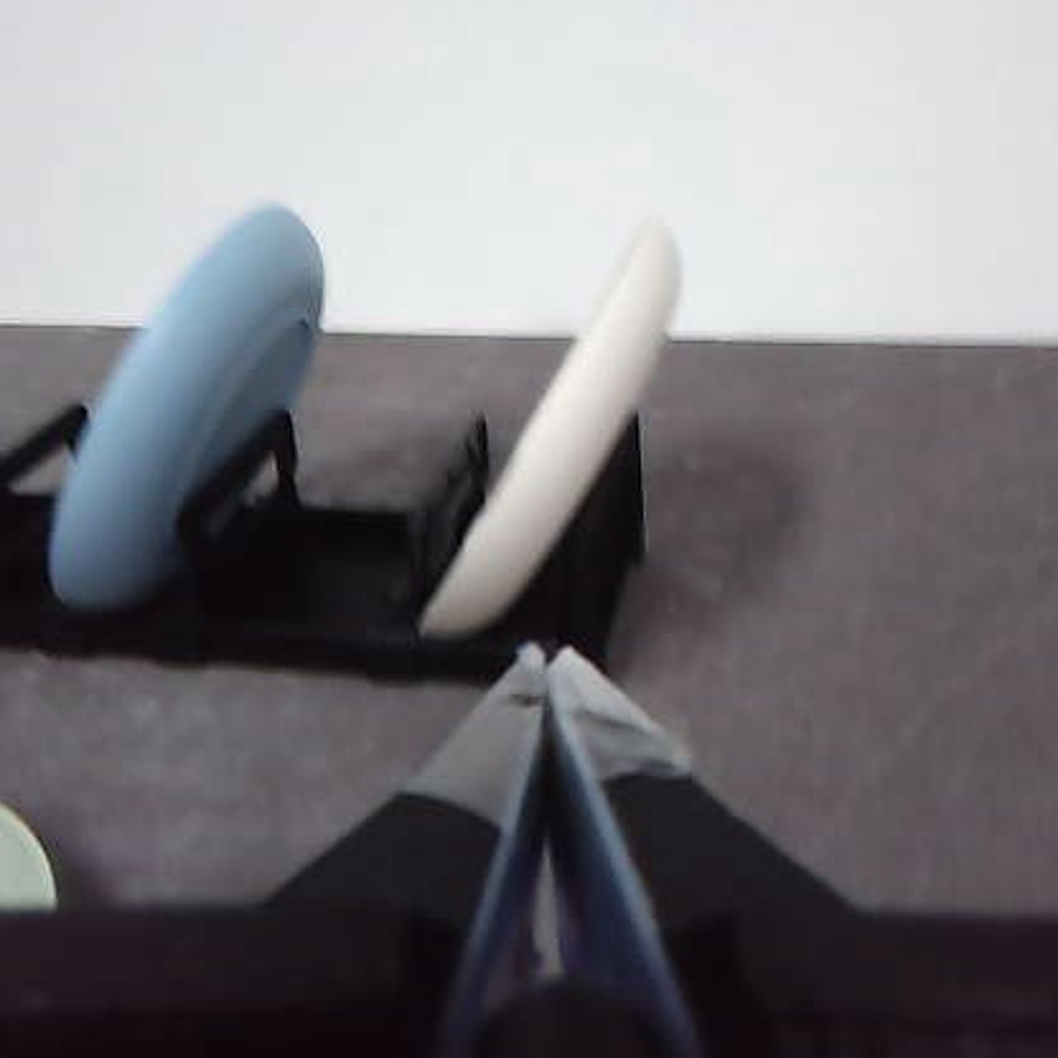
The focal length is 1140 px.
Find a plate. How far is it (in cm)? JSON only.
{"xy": [219, 357], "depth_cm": 43.5}
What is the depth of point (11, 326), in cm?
93.4
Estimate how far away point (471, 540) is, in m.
0.40
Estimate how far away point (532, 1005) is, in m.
0.08
